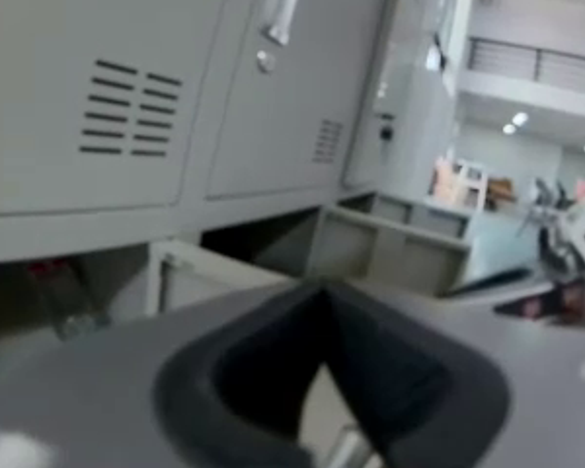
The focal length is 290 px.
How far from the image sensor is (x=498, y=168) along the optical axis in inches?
206.48

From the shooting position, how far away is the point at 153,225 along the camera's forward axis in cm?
23.7

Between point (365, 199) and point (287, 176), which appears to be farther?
point (365, 199)

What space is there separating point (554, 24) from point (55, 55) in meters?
7.56

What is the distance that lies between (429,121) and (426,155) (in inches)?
5.02

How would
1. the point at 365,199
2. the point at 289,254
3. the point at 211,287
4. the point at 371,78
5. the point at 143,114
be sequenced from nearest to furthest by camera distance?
the point at 143,114, the point at 211,287, the point at 371,78, the point at 289,254, the point at 365,199

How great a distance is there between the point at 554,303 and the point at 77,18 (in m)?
0.39

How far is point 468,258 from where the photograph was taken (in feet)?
1.44

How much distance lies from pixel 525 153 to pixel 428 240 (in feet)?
21.46

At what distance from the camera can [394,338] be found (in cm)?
7.4

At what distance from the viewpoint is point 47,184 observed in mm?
156

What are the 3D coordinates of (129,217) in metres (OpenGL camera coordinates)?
(-0.124, 0.007, -0.216)

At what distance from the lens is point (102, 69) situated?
0.15 m

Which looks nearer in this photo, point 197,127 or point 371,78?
point 197,127

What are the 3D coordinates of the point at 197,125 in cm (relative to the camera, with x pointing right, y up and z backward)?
(-8.0, 8.5, -22.7)

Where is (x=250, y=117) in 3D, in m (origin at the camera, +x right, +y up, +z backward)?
(-0.043, 0.111, -0.270)

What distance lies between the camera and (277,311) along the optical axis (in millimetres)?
91

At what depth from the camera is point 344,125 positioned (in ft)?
1.42

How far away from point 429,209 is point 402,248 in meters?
0.30

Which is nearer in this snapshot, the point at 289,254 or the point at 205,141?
the point at 205,141

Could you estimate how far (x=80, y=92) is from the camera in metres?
0.14

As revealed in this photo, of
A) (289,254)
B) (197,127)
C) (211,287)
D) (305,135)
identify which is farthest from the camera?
(289,254)

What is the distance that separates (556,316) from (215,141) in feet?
1.07
